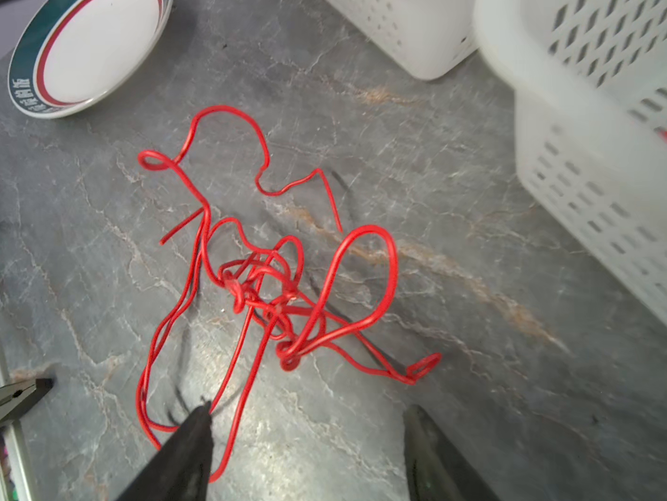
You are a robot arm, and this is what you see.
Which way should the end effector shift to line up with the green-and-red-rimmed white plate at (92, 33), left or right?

left

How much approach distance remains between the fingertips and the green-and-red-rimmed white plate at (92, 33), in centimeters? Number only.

35.1

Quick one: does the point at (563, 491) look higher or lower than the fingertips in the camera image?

lower

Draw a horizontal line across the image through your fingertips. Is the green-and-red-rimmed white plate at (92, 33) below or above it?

above

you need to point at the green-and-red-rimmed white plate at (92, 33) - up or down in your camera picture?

up

